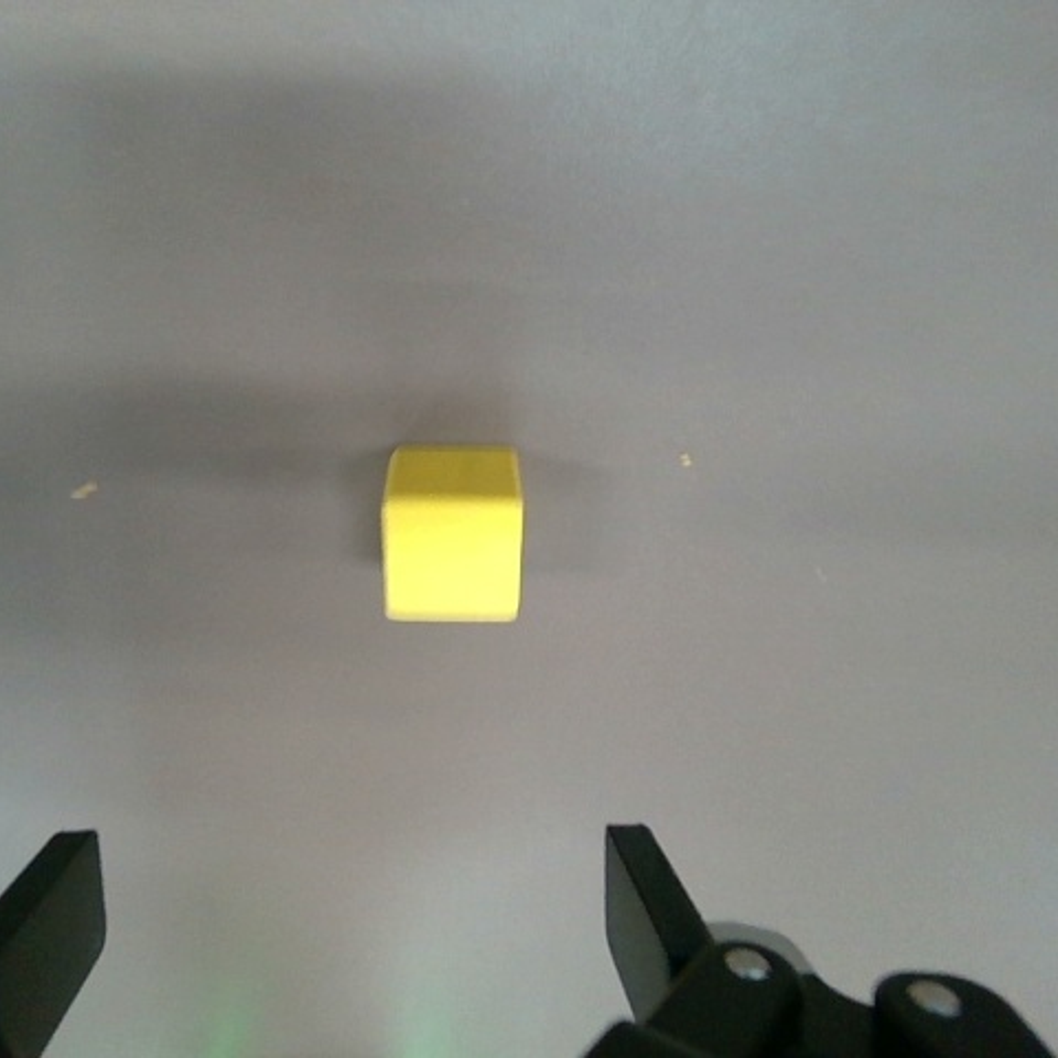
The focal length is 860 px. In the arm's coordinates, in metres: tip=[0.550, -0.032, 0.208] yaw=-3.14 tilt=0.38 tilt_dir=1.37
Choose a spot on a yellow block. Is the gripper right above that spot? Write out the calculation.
Yellow block: pixel (452, 508)
Going straight down, the gripper lands at: (412, 487)
Gap right in the picture ≈ 0.015 m
Gap up in the picture ≈ -0.003 m
Picture right, in the arm's axes = (cos(yaw), sin(yaw)) = (cos(-3.14), sin(-3.14)) = (-1.000, -0.002)
Picture up, in the arm's axes = (-sin(yaw), cos(yaw)) = (0.002, -1.000)
Move = gap right × picture right + gap up × picture up = 0.015 × (-1.000, -0.002) + (-0.003) × (0.002, -1.000) = (-0.015, 0.003) m
Target = tip + move = (0.550, -0.032) + (-0.015, 0.003) = (0.535, -0.029) m
Length of the move = √((-0.015)² + 0.003²) = 0.015 m
Lined up (within 0.02 m)? 0.015 < 0.02, so yes
